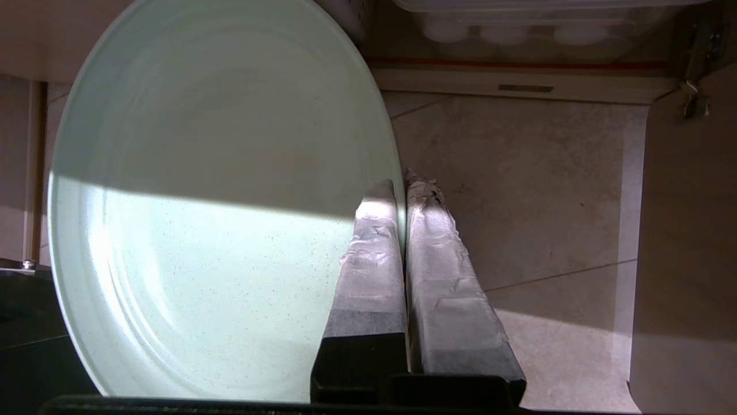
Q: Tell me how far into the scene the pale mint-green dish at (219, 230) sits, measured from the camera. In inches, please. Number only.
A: 7.2
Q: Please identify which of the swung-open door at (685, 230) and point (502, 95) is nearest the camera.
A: swung-open door at (685, 230)
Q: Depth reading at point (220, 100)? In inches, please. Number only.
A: 7.0
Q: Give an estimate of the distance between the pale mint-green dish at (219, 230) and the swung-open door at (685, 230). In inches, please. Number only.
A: 17.5
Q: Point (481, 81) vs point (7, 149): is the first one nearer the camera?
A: Yes
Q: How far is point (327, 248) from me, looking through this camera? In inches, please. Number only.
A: 6.4
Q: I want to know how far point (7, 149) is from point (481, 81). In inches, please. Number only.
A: 42.2
